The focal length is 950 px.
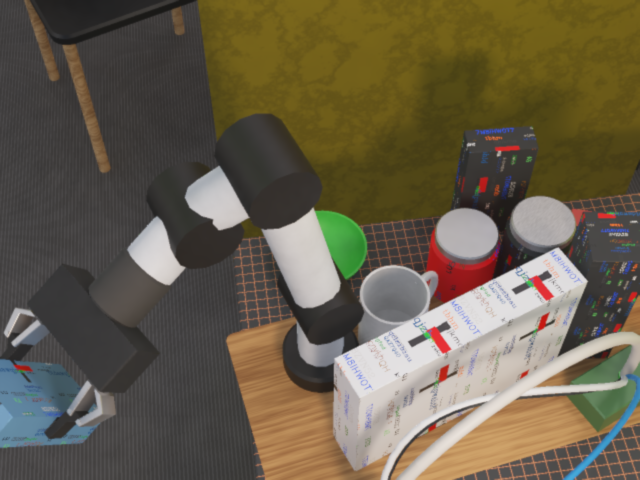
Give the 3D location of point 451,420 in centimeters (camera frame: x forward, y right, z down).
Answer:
(117.5, 16.3, 22.3)

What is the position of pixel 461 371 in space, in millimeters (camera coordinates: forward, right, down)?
(1071, 159, 148)

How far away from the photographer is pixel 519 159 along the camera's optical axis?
1.22m

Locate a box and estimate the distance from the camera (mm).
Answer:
[453,355], 1023 mm

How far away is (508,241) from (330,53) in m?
0.50

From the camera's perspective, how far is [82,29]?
2078 millimetres

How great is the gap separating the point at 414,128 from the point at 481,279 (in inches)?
21.16

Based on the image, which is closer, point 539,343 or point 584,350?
point 584,350

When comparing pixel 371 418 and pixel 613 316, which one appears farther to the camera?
pixel 613 316

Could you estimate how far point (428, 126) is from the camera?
66.85 inches

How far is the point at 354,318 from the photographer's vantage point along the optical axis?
43.10 inches

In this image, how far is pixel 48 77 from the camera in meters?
2.64

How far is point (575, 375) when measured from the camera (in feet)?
3.97

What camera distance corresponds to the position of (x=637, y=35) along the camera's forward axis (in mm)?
1587

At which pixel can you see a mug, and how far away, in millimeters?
(393,299), 1246 millimeters

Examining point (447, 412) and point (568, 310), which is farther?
point (568, 310)

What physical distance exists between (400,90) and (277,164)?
2.669ft

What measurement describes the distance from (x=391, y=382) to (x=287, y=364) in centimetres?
22.7

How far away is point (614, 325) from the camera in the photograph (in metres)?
1.16
